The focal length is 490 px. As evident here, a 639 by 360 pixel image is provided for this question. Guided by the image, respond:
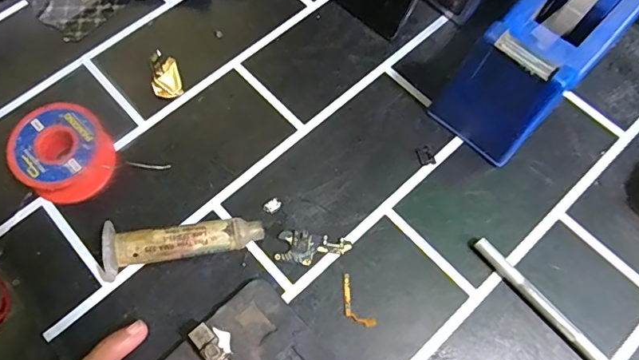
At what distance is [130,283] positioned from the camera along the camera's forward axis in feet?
0.88

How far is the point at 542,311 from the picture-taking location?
0.924 ft

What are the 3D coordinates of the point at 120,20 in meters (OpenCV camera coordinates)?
(-0.142, -0.114, 0.332)

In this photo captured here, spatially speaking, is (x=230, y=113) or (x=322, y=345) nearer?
(x=322, y=345)

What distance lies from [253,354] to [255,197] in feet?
0.29

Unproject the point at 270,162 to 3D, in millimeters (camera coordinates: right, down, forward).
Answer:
(-31, -11, 305)

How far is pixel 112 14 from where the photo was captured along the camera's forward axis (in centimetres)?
33.6

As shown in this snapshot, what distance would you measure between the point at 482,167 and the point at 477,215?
0.106 feet

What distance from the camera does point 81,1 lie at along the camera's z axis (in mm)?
335

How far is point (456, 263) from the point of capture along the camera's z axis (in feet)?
0.97

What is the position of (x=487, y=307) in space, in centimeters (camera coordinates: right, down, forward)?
(9.2, 7.1, 28.5)

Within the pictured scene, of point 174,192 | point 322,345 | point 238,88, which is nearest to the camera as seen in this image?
point 322,345

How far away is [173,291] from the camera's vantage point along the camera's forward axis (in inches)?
10.53

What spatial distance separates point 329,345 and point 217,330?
60 mm

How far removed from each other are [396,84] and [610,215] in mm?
151

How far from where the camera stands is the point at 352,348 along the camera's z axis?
265 millimetres

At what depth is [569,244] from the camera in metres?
0.31

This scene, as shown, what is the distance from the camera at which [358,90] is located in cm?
33.3

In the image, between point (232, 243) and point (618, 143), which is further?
point (618, 143)

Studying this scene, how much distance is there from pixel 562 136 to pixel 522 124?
6.4 cm

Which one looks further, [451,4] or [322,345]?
[451,4]

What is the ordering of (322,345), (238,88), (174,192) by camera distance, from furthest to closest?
(238,88)
(174,192)
(322,345)

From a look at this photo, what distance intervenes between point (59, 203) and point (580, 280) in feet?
1.01
